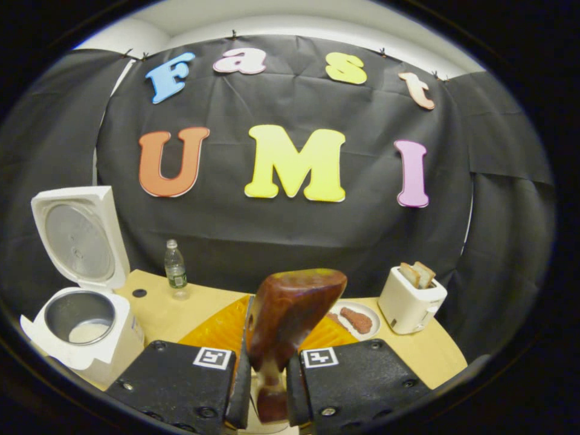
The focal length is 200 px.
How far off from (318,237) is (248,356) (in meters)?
0.650

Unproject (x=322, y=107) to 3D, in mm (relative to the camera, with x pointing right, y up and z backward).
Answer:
(146, 506, -667)

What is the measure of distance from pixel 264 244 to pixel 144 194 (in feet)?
1.737

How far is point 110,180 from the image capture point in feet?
1.703

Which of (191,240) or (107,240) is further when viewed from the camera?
(191,240)

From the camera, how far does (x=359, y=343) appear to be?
0.222 feet

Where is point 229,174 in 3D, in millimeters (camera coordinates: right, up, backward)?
(-212, 175, -658)

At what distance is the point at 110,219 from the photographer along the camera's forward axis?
220mm

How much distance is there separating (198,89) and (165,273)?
90.7cm

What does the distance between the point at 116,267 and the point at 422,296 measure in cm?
69.3

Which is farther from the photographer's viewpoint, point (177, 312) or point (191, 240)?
point (191, 240)

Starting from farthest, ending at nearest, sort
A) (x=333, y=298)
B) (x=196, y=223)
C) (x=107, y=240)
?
(x=196, y=223)
(x=107, y=240)
(x=333, y=298)

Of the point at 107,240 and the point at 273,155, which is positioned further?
the point at 273,155

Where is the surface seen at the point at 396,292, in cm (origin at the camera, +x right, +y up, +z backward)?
(32.9, -25.1, -48.5)

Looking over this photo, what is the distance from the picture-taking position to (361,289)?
2.441ft

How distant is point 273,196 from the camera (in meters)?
0.692

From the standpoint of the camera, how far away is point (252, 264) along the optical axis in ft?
2.296

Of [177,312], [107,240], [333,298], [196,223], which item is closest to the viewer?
[333,298]

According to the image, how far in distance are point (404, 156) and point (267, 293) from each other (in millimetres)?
857

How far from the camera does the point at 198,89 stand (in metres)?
0.571

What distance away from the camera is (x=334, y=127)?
0.682 meters

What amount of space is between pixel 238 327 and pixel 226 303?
21.33 inches

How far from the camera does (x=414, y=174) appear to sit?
687mm
